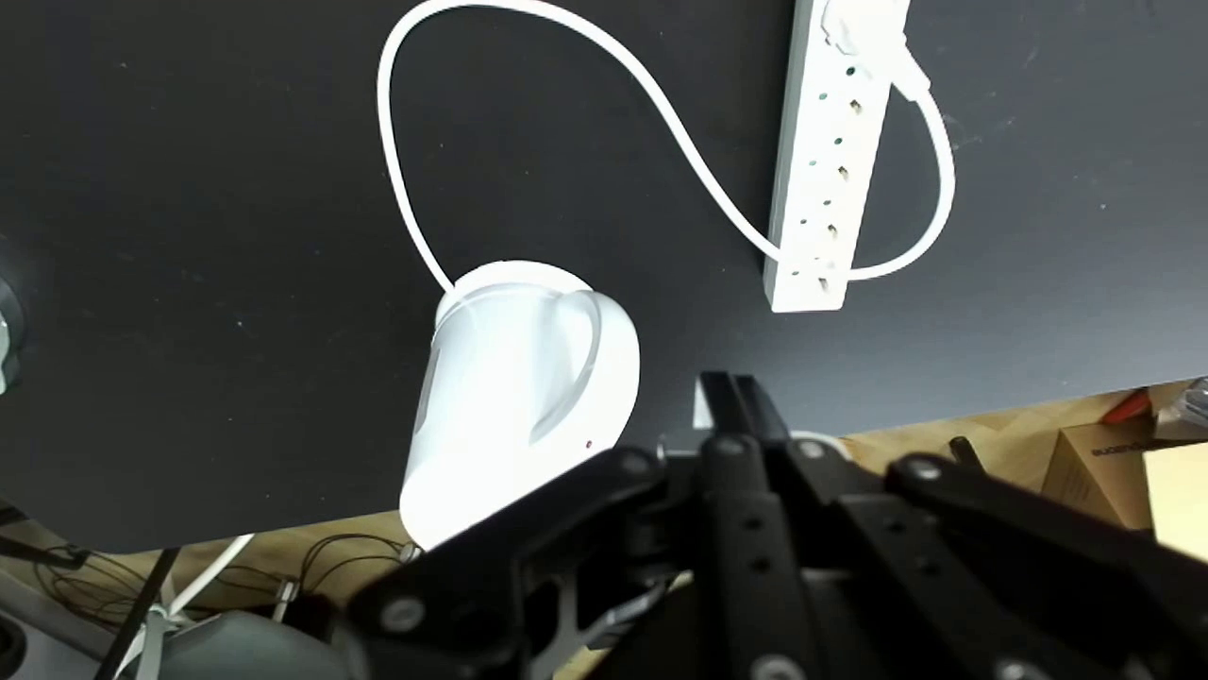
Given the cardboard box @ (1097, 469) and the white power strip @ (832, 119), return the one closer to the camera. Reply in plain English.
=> In the depth comparison of the cardboard box @ (1097, 469) and the white power strip @ (832, 119), the closer one is the white power strip.
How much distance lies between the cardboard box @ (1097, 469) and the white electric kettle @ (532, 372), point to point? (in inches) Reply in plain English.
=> distance from the cardboard box @ (1097, 469) to the white electric kettle @ (532, 372) is roughly 69.3 in
